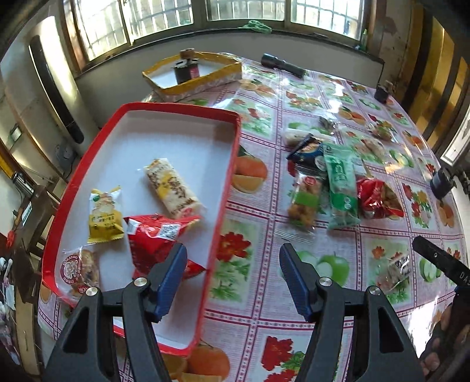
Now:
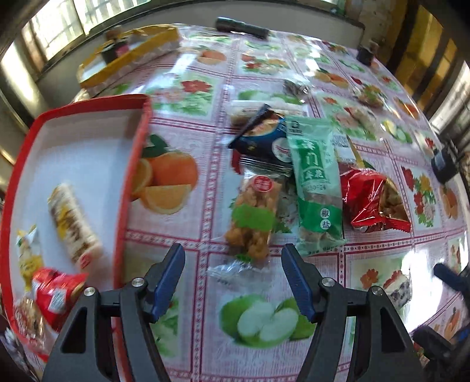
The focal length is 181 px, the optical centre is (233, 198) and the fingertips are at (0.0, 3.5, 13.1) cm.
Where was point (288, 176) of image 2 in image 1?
[324, 178]
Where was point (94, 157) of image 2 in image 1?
[188, 147]
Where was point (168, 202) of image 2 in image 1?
[249, 186]
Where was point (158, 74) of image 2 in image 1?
[228, 98]
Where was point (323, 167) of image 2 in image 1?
[345, 174]
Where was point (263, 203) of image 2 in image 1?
[310, 192]
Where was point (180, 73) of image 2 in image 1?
[245, 101]
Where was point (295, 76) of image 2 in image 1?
[327, 114]
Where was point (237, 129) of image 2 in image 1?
[291, 148]
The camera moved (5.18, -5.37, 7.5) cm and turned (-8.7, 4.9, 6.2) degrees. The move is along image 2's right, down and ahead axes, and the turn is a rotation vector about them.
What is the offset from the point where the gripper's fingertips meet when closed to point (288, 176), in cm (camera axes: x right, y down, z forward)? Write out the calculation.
Match in image 1: (324, 178)
Lens distortion: too large to triangulate
Depth ≈ 15.0 cm
Right of the camera ≈ 4.7 cm
Down from the camera ≈ -1.9 cm
From the fingertips = (right, down, depth) - fingertips = (4.7, -1.9, 15.0) - (0.0, 3.5, 13.1) = (4.7, -5.4, 1.9) cm
Between the fingers? no
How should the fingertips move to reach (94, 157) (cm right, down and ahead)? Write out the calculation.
Match in image 1: (188, 147)
Lens distortion: too large to triangulate
Depth ≈ 14.0 cm
Right of the camera ≈ -14.0 cm
Down from the camera ≈ -4.1 cm
From the fingertips = (right, down, depth) - fingertips = (-14.0, -4.1, 14.0) - (0.0, 3.5, 13.1) = (-14.0, -7.6, 0.9) cm
Between the fingers? no
